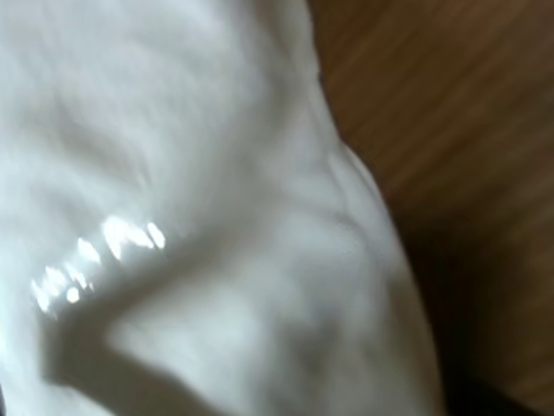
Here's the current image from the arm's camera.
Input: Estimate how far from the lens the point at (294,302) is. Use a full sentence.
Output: In this image, the depth of the point at (294,302) is roughly 9.2 cm.
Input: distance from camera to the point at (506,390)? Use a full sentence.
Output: The point at (506,390) lies at roughly 9.9 cm from the camera.
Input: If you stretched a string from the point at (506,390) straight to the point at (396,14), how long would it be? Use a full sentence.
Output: The Euclidean distance from the point at (506,390) to the point at (396,14) measures 7.2 cm.
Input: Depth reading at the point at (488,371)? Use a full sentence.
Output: The point at (488,371) has a depth from the camera of 9.9 cm.
